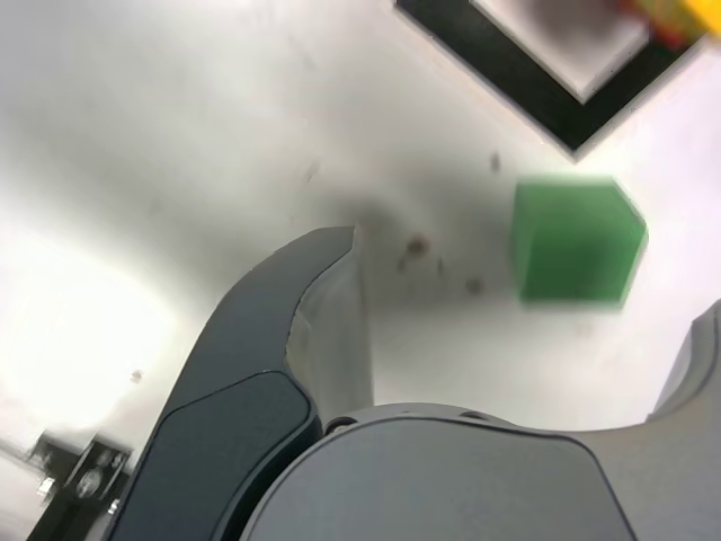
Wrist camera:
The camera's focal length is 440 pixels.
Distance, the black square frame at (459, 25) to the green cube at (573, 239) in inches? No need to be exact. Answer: 4in
